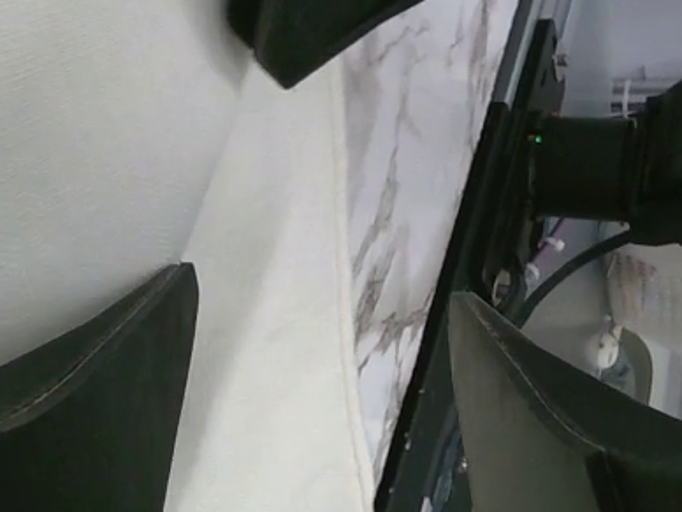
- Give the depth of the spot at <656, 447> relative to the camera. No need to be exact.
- 7 centimetres
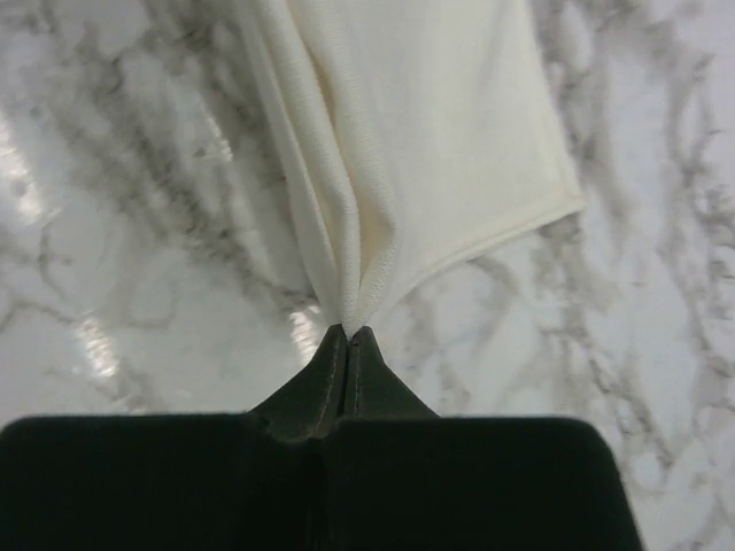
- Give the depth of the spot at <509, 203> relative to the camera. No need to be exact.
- 28 centimetres
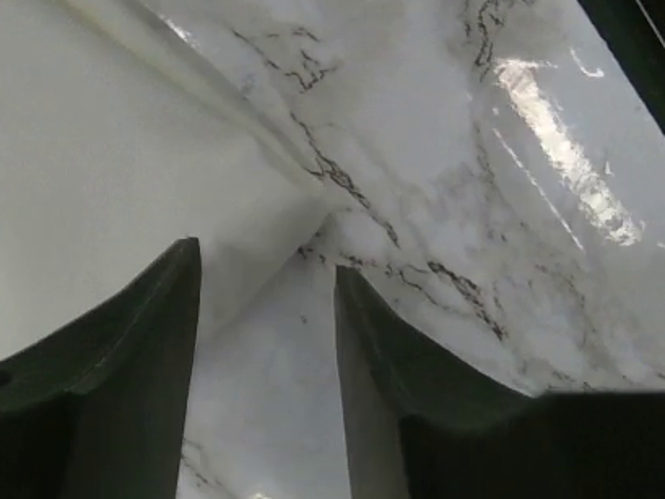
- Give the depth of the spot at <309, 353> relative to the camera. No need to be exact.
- 19 centimetres
